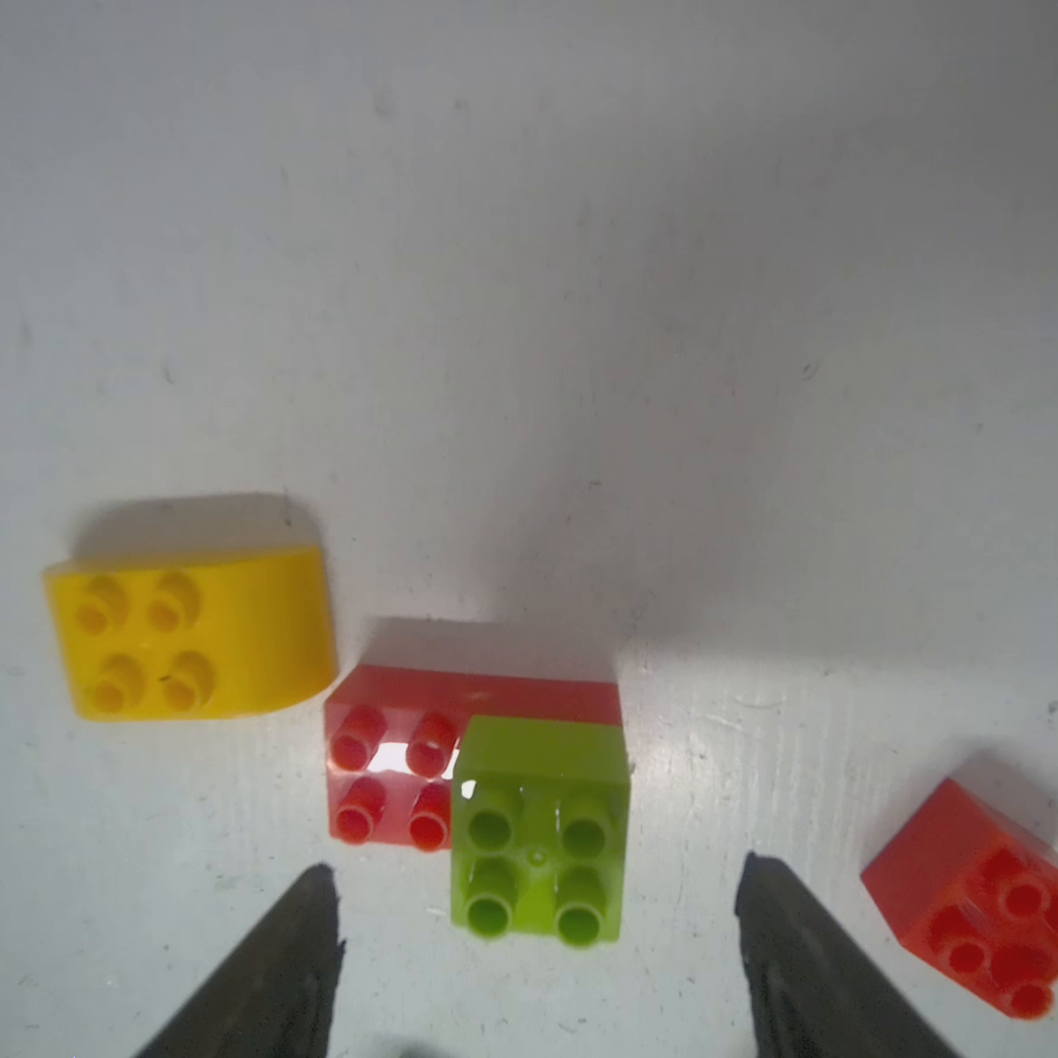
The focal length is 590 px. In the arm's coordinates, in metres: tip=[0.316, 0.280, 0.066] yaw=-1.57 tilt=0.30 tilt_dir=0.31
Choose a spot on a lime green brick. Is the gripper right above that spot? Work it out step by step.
Lime green brick: pixel (540, 830)
Where the gripper would land: (524, 834)
Error right in the image ≈ 0.003 m
Error up in the image ≈ 0.000 m
Image right, in the arm's axes = (cos(yaw), sin(yaw)) = (cos(-1.57), sin(-1.57)) = (0.001, -1.000)
Image up, in the arm's axes = (-sin(yaw), cos(yaw)) = (1.000, 0.001)
Move = error right × image right + error up × image up = 0.003 × (0.001, -1.000) + 0.000 × (1.000, 0.001) = (0.000, -0.003) m
Goal = tip + move = (0.316, 0.280) + (0.000, -0.003) = (0.316, 0.277) m
Length of the move = √(0.000² + (-0.003)²) = 0.003 m
Lined up (within 0.02 m)? 0.003 < 0.02, so yes
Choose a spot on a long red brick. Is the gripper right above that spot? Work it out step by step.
Long red brick: pixel (394, 769)
Where the gripper would land: (524, 834)
Error right in the image ≈ -0.028 m
Error up in the image ≈ 0.000 m
Image right, in the arm's axes = (cos(yaw), sin(yaw)) = (cos(-1.57), sin(-1.57)) = (0.001, -1.000)
Image up, in the arm's axes = (-sin(yaw), cos(yaw)) = (1.000, 0.001)
Move = error right × image right + error up × image up = -0.028 × (0.001, -1.000) + 0.000 × (1.000, 0.001) = (0.000, 0.028) m
Goal = tip + move = (0.316, 0.280) + (0.000, 0.028) = (0.316, 0.308) m
Length of the move = √(0.000² + 0.028²) = 0.028 m
Lined up (within 0.02 m)? 0.028 ≥ 0.02, so no
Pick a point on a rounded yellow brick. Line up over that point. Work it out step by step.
Rounded yellow brick: pixel (188, 633)
Where the gripper would land: (524, 834)
Error right in the image ≈ -0.072 m
Error up in the image ≈ 0.027 m
Image right, in the arm's axes = (cos(yaw), sin(yaw)) = (cos(-1.57), sin(-1.57)) = (0.001, -1.000)
Image up, in the arm's axes = (-sin(yaw), cos(yaw)) = (1.000, 0.001)
Move = error right × image right + error up × image up = -0.072 × (0.001, -1.000) + 0.027 × (1.000, 0.001) = (0.027, 0.072) m
Goal = tip + move = (0.316, 0.280) + (0.027, 0.072) = (0.343, 0.352) m
Length of the move = √(0.027² + 0.072²) = 0.077 m
Lined up before moving (within 0.02 m)? 0.077 ≥ 0.02, so no
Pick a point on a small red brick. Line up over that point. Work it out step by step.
Small red brick: pixel (988, 917)
Where the gripper would land: (524, 834)
Error right in the image ≈ 0.098 m
Error up in the image ≈ -0.027 m
Image right, in the arm's axes = (cos(yaw), sin(yaw)) = (cos(-1.57), sin(-1.57)) = (0.001, -1.000)
Image up, in the arm's axes = (-sin(yaw), cos(yaw)) = (1.000, 0.001)
Move = error right × image right + error up × image up = 0.098 × (0.001, -1.000) + (-0.027) × (1.000, 0.001) = (-0.027, -0.098) m
Goal = tip + move = (0.316, 0.280) + (-0.027, -0.098) = (0.289, 0.182) m
Length of the move = √((-0.027)² + (-0.098)²) = 0.102 m
Lined up before moving (within 0.02 m)? 0.102 ≥ 0.02, so no
